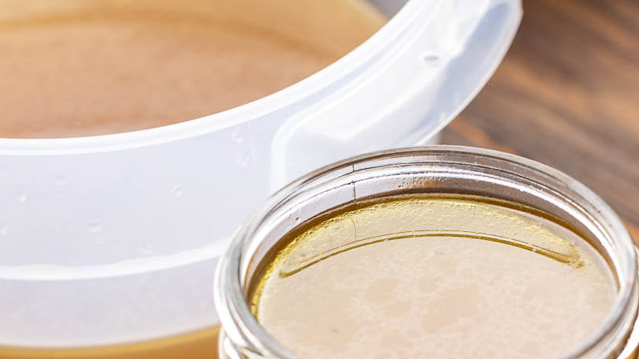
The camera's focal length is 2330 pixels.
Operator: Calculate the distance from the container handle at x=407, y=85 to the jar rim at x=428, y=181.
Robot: Approximately 5.5 centimetres.
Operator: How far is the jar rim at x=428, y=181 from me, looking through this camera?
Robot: Approximately 50.7 centimetres.
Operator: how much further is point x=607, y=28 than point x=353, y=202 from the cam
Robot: Approximately 22.9 centimetres.
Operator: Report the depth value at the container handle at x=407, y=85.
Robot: Approximately 55.6 centimetres.
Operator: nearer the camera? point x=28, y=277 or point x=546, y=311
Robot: Point x=546, y=311.
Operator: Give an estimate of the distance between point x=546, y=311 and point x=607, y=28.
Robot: Approximately 27.6 centimetres.
